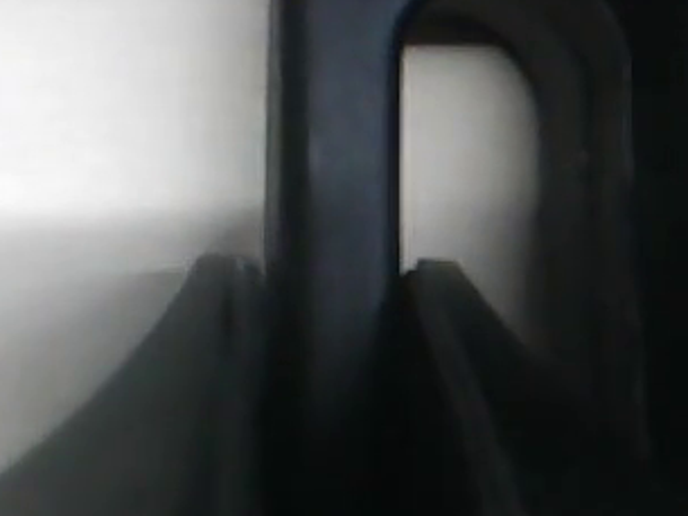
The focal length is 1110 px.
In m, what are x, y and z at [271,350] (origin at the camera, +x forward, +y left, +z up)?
(0.119, 0.008, -0.009)

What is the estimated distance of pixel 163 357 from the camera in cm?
9.2

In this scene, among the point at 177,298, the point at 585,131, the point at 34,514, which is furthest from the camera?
the point at 585,131

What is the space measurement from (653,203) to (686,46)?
0.02m

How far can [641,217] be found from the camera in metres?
0.13

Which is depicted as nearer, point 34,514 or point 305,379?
point 34,514

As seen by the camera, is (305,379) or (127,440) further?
(305,379)

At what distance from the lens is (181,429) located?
81 millimetres

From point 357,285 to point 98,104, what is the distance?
4.7 cm

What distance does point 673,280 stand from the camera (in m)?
0.12

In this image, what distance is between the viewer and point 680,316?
0.403 ft

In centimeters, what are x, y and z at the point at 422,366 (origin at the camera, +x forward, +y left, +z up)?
(9.5, -0.7, -0.9)

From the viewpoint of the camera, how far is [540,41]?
0.464 ft

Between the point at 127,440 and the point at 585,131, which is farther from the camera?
the point at 585,131

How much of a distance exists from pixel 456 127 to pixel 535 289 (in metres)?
0.02

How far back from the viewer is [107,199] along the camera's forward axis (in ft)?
0.47

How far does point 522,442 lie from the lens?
81mm

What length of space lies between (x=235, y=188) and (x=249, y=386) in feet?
0.18

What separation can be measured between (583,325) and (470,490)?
6.8 cm

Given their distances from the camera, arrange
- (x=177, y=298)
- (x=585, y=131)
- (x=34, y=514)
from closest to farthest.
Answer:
(x=34, y=514), (x=177, y=298), (x=585, y=131)

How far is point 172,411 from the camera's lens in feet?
0.28

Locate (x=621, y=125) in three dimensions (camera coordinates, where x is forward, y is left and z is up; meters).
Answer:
(0.129, -0.032, 0.015)
